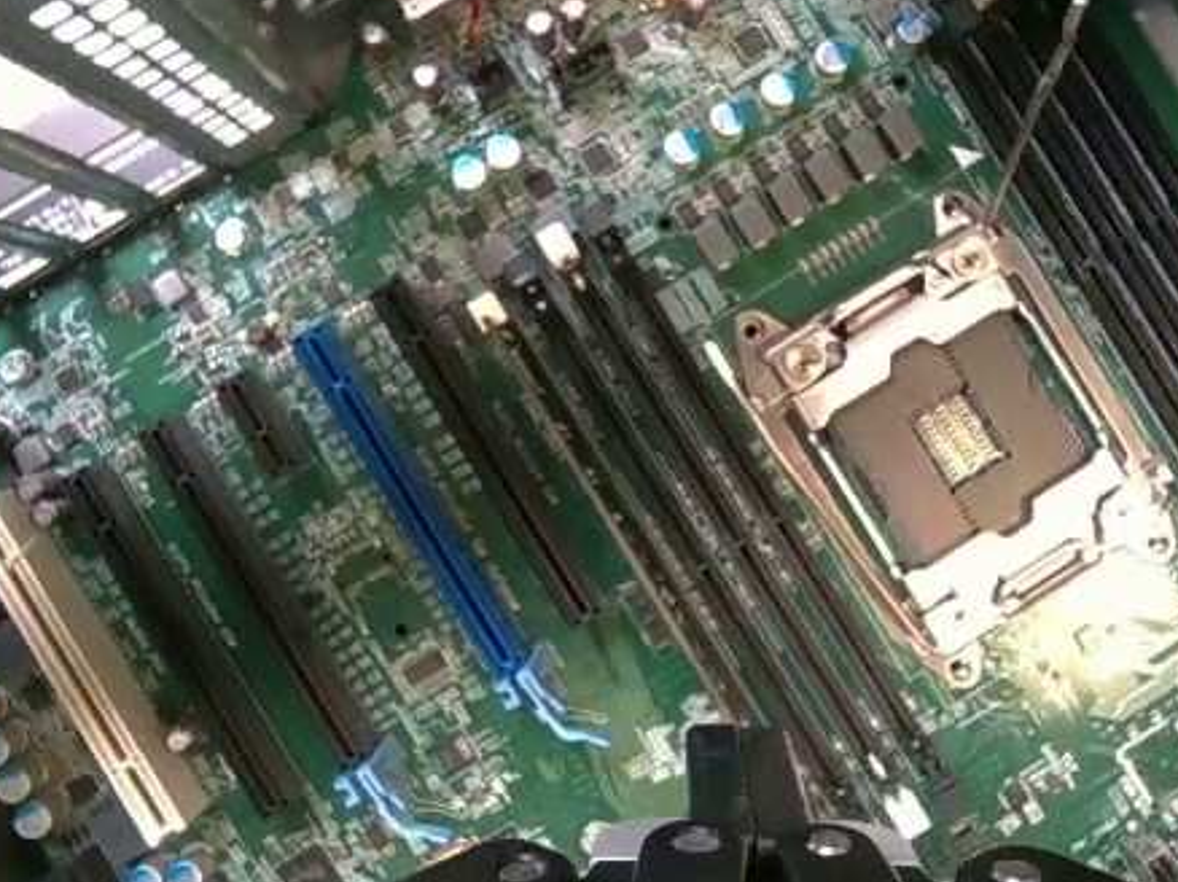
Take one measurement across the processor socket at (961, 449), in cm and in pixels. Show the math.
Actual span ≈ 8.3 cm
Edges: (866, 286), (1045, 592)
Apparent span = sqrt((1045 - 866)^2 + (592 - 286)^2) = 355 px
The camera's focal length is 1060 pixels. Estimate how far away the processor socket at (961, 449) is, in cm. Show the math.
Distance from the camera = focal length * actual span / apparent span = 1060 * 8.3 / 355 = 24.8 cm
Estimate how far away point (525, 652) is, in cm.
24.0
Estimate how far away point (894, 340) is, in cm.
24.7
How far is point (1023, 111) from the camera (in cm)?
25.2
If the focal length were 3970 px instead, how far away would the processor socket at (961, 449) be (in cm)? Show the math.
Distance from the camera = focal length * actual span / apparent span = 3970 * 8.3 / 355 = 92.8 cm
